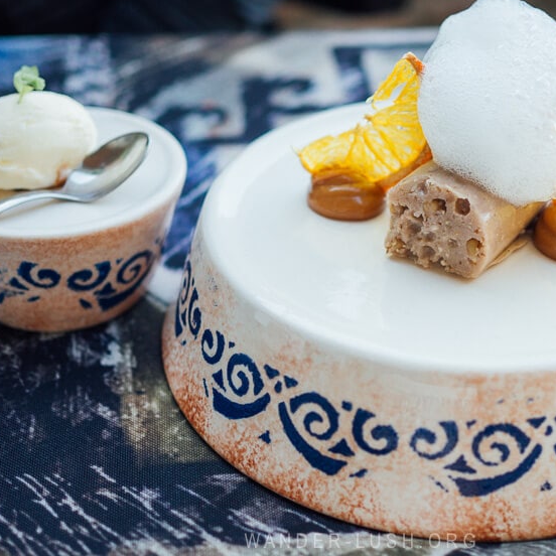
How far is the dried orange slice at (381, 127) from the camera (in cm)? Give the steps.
Endpoints: (307, 172), (423, 66)
Physical size ≈ 5.3 cm
Apparent size = √((423 - 307)² + (172 - 66)²) = 157 px
Focal length ≈ 1590 px
Distance from the camera = focal length × physical size / apparent size = 1590 × 5.3 / 157 = 53.7 cm
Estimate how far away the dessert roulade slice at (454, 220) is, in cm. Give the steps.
Endpoints: (388, 192), (517, 239)
Physical size ≈ 4.4 cm
Apparent size = √((517 - 388)² + (239 - 192)²) = 137 px
Distance from the camera = focal length × physical size / apparent size = 1590 × 4.4 / 137 = 51.1 cm
